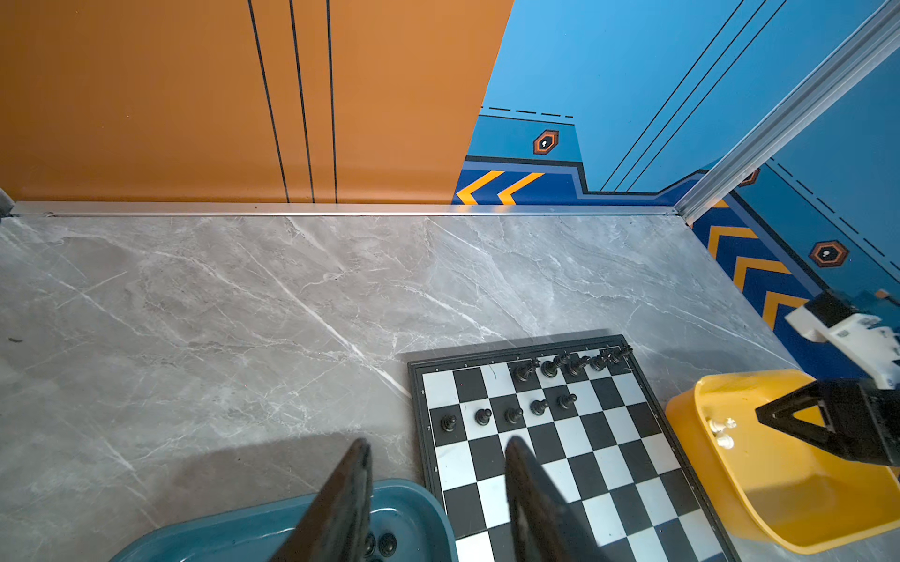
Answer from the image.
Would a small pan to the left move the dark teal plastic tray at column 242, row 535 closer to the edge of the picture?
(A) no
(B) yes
(A) no
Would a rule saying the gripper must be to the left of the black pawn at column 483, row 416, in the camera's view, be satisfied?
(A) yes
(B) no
(A) yes
